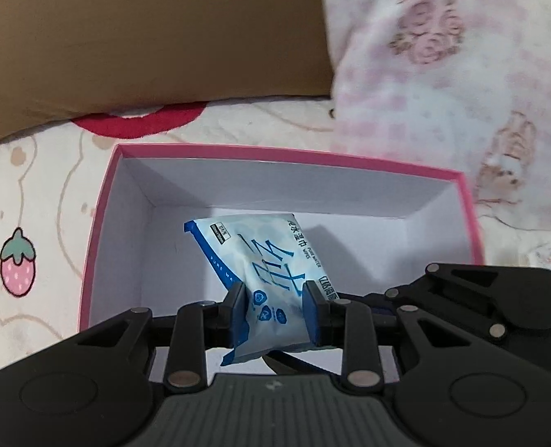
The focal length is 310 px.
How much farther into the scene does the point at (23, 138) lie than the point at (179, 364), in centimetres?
approx. 23.4 centimetres
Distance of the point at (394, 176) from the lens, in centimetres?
approx. 23.8 centimetres
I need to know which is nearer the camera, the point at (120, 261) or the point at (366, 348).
the point at (366, 348)
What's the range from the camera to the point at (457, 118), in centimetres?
approx. 24.7 centimetres
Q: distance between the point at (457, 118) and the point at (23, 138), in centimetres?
approx. 52.5 centimetres
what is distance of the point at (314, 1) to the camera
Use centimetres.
approx. 22.6 centimetres
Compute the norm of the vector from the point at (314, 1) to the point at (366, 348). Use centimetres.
approx. 28.2 centimetres
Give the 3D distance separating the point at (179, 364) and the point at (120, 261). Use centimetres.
approx. 18.1 centimetres
